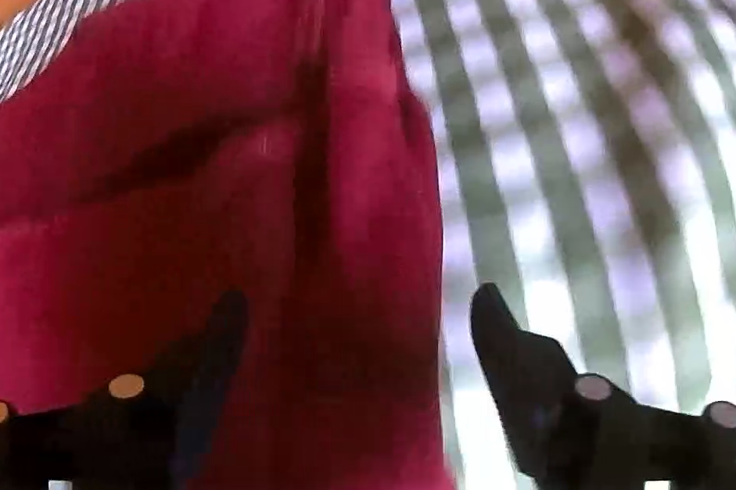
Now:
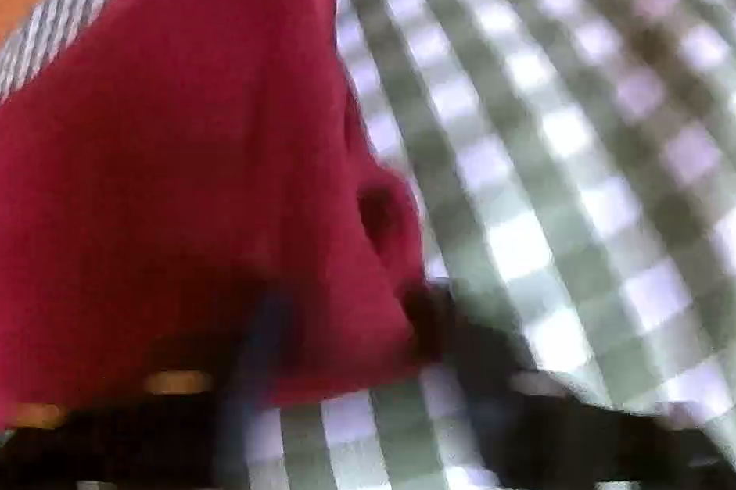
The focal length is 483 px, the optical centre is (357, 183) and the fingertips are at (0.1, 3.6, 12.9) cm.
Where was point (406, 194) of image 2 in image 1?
[435, 116]
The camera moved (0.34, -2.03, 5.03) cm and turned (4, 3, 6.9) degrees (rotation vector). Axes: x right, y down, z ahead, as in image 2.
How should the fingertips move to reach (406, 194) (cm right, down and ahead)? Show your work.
Same point in image 1: (435, 116)
Lens distortion: small
Corrected for the turn = (435, 116) rotated by (-4, -3, -6.9) degrees = (402, 143)
Parallax in y = 143 - 194 = -51 px
Pixels from centre = 143 - 183 = -40 px
Depth = (focal length * move down - pixels from centre * move ahead) / parallax = (483 * (-2.03) - (-40) * 5.03) / (-51) = (-980.49 - (-201.2)) / (-51) = -779.29 / (-51) = 15.3 cm
Right of the camera = (x - centre x) * depth / focal length = (406 - 357) * 15.3 / 483 = 1.6 cm
Down from the camera = (y - centre y) * depth / focal length = (194 - 183) * 15.3 / 483 = 0.3 cm
Offset = (right, down, depth) - fingertips = (1.6, 0.3, 15.3) - (0.1, 3.6, 12.9) = (1.5, -3.3, 2.4) cm
Between the fingers? no
